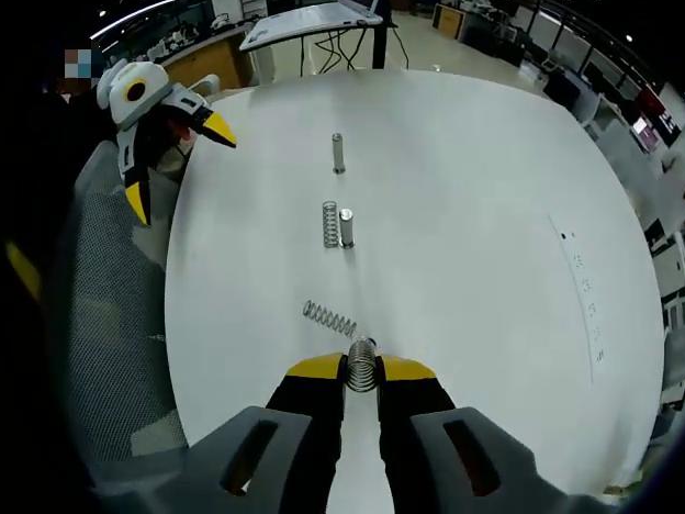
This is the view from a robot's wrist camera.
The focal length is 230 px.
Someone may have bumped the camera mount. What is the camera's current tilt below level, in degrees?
Around 68°.
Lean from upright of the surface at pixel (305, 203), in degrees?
Around 90°.
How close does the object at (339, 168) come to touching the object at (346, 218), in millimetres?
Around 93 mm.
